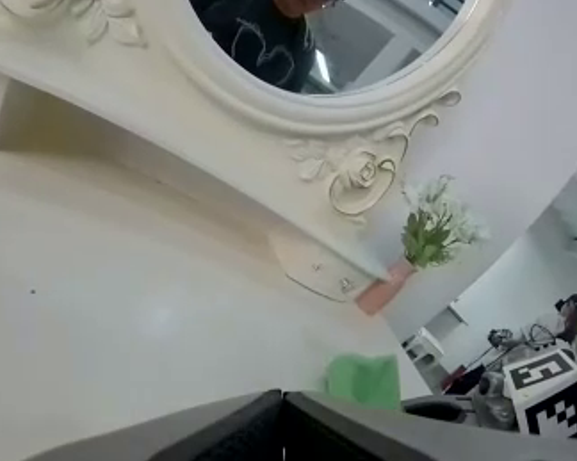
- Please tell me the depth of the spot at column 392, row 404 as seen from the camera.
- 21.1 centimeters
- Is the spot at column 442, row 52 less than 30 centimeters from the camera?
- no
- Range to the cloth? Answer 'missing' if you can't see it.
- 23.5 centimeters
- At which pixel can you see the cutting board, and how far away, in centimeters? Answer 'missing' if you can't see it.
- missing
